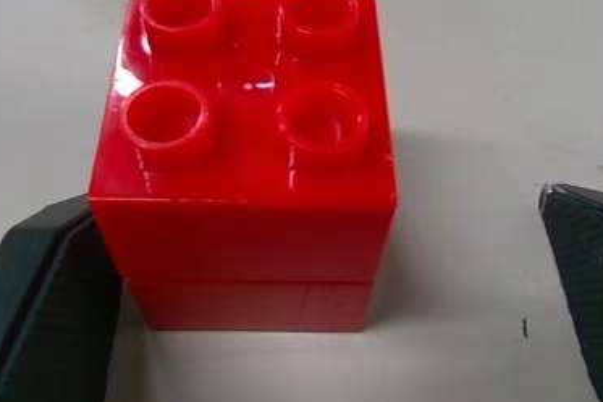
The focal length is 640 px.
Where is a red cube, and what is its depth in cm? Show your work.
Pixel: (244, 189)
Edges: (98, 153), (392, 157)
Apparent size = sqrt((392 - 98)**2 + (157 - 153)**2) = 294 px
True size ~ 3.3 cm
Distance from the camera = focal length * true size / apparent size = 640 * 3.3 / 294 = 7.2 cm
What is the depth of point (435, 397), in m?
0.091
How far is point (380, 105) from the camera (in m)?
0.077
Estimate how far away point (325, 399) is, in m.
0.091
